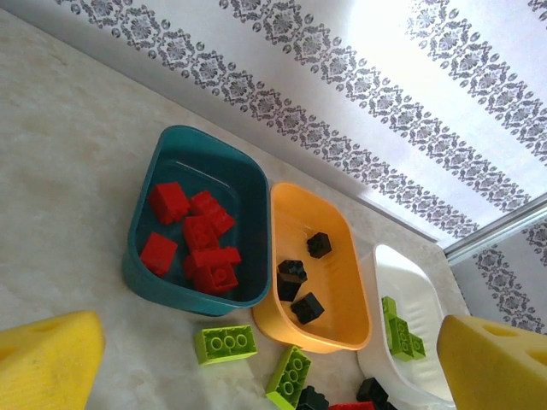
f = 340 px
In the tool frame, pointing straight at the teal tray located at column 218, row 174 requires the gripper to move down.
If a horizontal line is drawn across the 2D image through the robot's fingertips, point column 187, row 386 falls below it.
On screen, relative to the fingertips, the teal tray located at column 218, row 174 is higher.
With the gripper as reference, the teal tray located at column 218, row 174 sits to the left.
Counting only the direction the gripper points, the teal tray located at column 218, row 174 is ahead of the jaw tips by 0.414 m.
